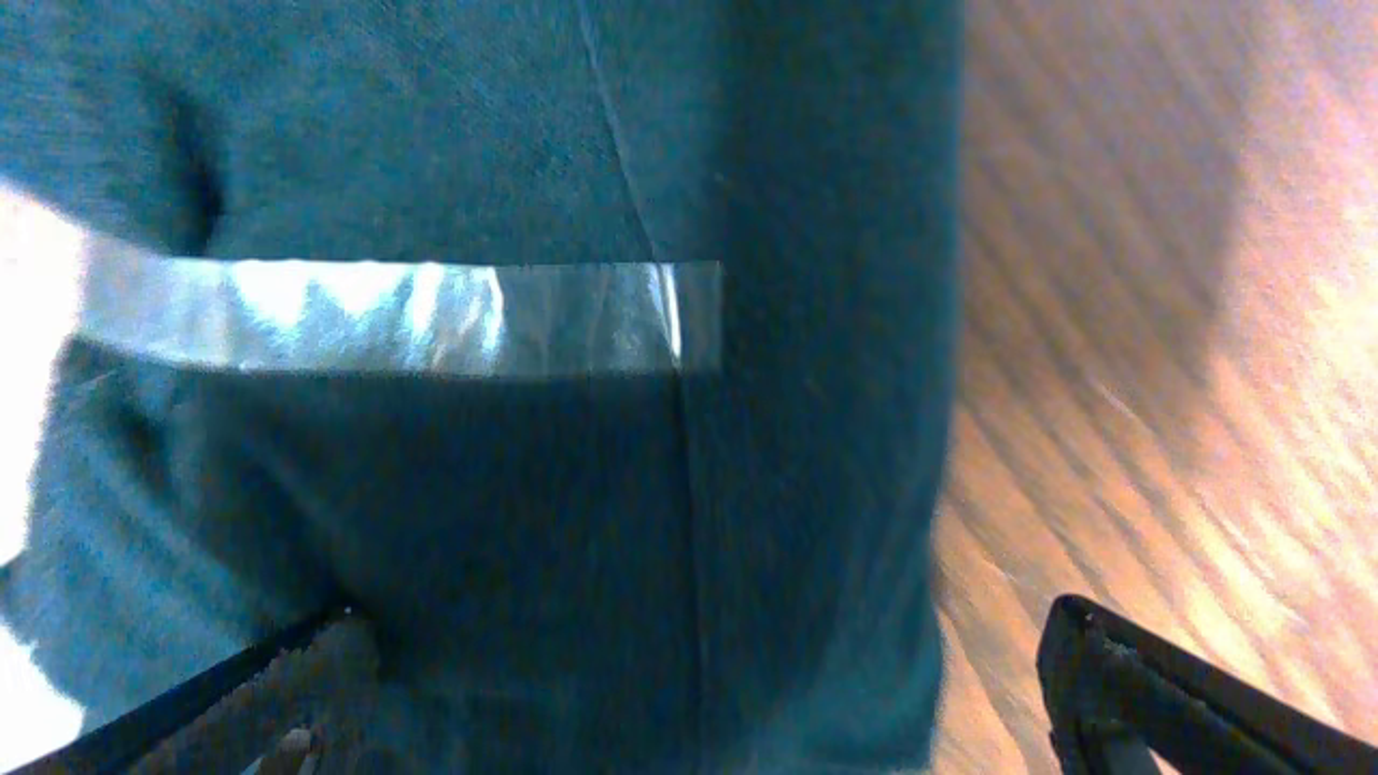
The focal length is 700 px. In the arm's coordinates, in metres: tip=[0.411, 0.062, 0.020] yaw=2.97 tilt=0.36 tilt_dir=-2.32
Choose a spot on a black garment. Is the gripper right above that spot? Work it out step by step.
Black garment: at (625, 550)
Where the gripper would land: (665, 579)
Gap right in the picture ≈ -0.006 m
Gap up in the picture ≈ 0.005 m
Picture right, in the arm's axes = (cos(yaw), sin(yaw)) = (cos(2.97), sin(2.97)) = (-0.985, 0.171)
Picture up, in the arm's axes = (-sin(yaw), cos(yaw)) = (-0.171, -0.985)
Move = gap right × picture right + gap up × picture up = -0.006 × (-0.985, 0.171) + 0.005 × (-0.171, -0.985) = (0.005, -0.006) m
New position = tip + move = (0.411, 0.062) + (0.005, -0.006) = (0.416, 0.056) m
Distance to move = √(0.005² + (-0.006)²) = 0.008 m
Lined up (within 0.02 m)? 0.008 < 0.02, so yes
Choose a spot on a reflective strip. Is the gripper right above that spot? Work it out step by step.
Reflective strip: at (246, 315)
Where the gripper would land: (665, 579)
Gap right in the picture ≈ -0.060 m
Gap up in the picture ≈ 0.042 m
Picture right, in the arm's axes = (cos(yaw), sin(yaw)) = (cos(2.97), sin(2.97)) = (-0.985, 0.171)
Picture up, in the arm's axes = (-sin(yaw), cos(yaw)) = (-0.171, -0.985)
Move = gap right × picture right + gap up × picture up = -0.060 × (-0.985, 0.171) + 0.042 × (-0.171, -0.985) = (0.052, -0.052) m
New position = tip + move = (0.411, 0.062) + (0.052, -0.052) = (0.463, 0.010) m
Distance to move = √(0.052² + (-0.052)²) = 0.074 m
Lined up (within 0.02 m)? 0.074 ≥ 0.02, so no
